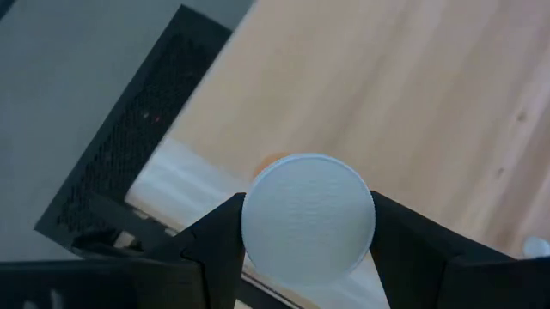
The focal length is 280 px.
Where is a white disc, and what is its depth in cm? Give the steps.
Position in the image: (308, 207)
Endpoints: (308, 154), (308, 285)
Size in the image = 285 - 154 = 131 px
True size: about 4.1 cm
Depth = focal length * true size / size in the image = 280 * 4.1 / 131 = 8.8 cm
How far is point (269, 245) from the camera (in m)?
0.085
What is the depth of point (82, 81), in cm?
114.2
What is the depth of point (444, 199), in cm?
18.2
